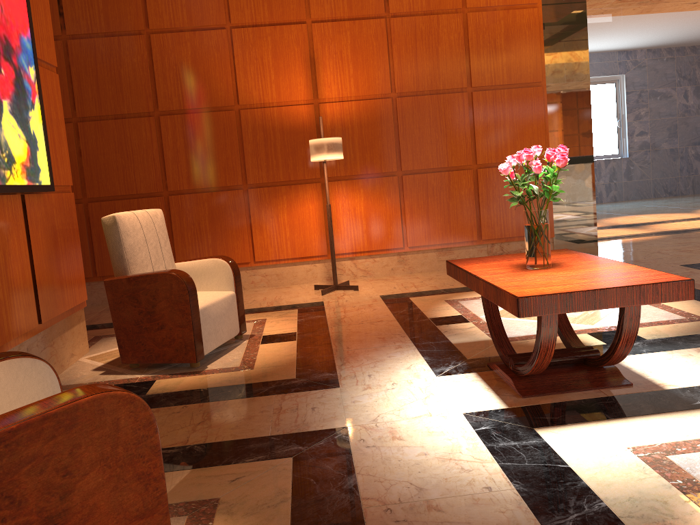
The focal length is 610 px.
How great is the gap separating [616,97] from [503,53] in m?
9.33

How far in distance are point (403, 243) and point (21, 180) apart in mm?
3922

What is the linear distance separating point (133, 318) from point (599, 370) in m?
2.61

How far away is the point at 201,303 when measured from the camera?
3763 millimetres

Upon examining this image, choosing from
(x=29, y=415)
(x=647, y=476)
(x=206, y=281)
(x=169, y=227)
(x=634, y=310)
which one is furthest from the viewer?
(x=169, y=227)

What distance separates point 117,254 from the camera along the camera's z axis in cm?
375

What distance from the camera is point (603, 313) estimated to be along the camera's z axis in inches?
161

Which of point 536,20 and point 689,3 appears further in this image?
point 689,3

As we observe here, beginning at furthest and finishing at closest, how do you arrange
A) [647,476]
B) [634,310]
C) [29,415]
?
[634,310] → [647,476] → [29,415]

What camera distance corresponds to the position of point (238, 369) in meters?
3.54

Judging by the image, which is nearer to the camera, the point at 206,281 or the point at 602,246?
the point at 206,281

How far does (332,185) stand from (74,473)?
503 centimetres

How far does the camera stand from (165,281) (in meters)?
3.58

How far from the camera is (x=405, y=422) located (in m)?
2.57

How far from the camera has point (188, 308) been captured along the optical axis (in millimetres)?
3559

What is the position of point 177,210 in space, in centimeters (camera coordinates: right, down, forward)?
(-175, -29, 616)

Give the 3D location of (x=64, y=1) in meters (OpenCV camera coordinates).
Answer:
(-2.78, -2.31, 5.90)

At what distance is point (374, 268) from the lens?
6.43m

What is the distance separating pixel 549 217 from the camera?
650cm

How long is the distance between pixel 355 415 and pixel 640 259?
14.8ft

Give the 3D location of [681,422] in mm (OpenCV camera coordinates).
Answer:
(1280, 713, 2341)

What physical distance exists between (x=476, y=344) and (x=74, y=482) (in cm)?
266

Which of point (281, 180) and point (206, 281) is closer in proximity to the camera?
point (206, 281)
